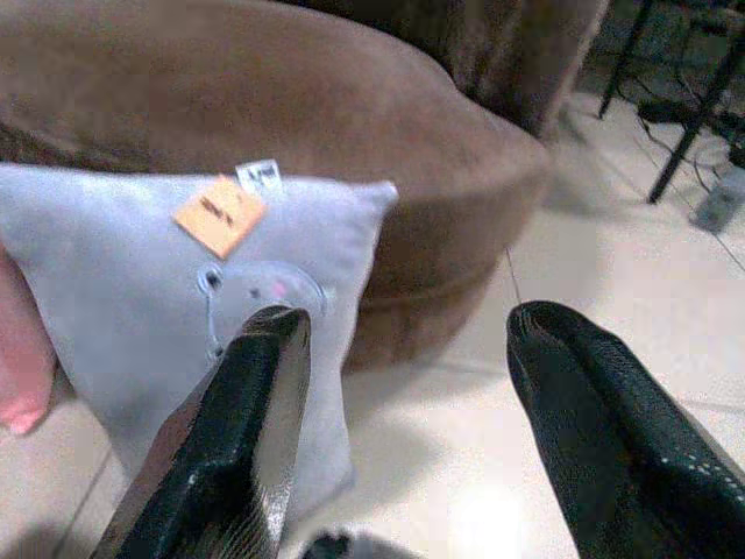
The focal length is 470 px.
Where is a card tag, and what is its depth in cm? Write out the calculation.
Location: (257, 175)
Edges: (240, 181), (279, 173)
Size in the image = √((279 − 240)² + (181 − 173)²) = 40 px
Actual size ≈ 2.8 cm
Depth = focal length × actual size / size in the image = 470 × 2.8 / 40 = 32.9 cm
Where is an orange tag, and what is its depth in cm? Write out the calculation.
Location: (224, 212)
Edges: (197, 239), (242, 189)
Size in the image = √((242 − 197)² + (239 − 189)²) = 67 px
Actual size ≈ 4.8 cm
Depth = focal length × actual size / size in the image = 470 × 4.8 / 67 = 33.7 cm
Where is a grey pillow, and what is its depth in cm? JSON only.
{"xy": [120, 282], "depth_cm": 31.3}
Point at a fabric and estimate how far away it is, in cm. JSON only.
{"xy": [27, 352], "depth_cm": 55.2}
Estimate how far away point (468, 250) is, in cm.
54.0
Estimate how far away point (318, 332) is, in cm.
36.1
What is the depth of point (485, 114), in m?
0.54
